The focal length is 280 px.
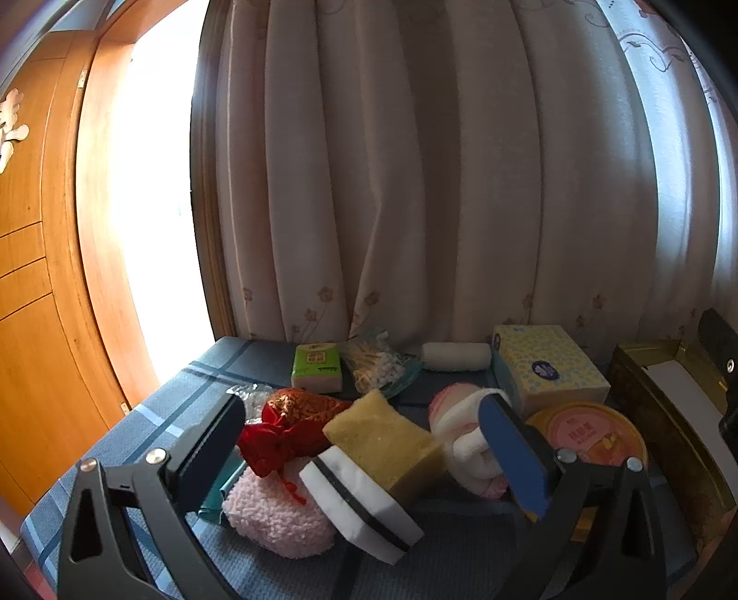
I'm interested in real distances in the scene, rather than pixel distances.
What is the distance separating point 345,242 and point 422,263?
9.3cm

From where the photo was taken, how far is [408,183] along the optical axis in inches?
9.99

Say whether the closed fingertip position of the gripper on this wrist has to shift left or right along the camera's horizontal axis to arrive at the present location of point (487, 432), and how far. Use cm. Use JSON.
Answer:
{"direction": "right", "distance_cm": 5.0}

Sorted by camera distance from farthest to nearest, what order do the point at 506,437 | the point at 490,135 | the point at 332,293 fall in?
the point at 332,293
the point at 490,135
the point at 506,437

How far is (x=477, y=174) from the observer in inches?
9.38

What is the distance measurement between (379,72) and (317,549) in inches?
14.78

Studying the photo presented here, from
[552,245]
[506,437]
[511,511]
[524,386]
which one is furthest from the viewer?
[552,245]

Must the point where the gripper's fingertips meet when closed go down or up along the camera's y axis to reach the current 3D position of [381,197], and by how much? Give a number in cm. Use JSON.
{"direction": "up", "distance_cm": 14.6}

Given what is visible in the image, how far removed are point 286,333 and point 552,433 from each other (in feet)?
1.080

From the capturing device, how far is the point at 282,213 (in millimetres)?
290

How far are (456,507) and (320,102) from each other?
0.395 metres

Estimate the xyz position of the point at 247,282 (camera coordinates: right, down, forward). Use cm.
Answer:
(-14.5, -4.3, 33.9)

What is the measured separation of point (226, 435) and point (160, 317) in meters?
1.104

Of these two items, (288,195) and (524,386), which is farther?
(288,195)

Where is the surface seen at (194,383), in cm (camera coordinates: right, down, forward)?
(-19.9, 8.1, 28.8)

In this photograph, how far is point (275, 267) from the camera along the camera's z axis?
325mm

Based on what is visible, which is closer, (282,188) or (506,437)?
(506,437)

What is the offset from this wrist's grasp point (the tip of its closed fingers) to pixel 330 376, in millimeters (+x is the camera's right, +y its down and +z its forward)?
(-31, 25, 142)

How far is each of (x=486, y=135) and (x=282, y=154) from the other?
0.691 ft

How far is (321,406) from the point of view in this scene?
21.2 centimetres

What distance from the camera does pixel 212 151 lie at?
0.341 meters

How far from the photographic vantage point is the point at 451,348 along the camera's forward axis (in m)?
0.304

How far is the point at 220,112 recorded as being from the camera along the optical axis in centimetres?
31.1

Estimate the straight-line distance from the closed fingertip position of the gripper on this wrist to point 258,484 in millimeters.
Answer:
95

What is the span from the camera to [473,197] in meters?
0.250

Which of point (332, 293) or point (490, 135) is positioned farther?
point (332, 293)

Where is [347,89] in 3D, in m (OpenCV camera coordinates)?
(-0.016, -0.250, 0.238)
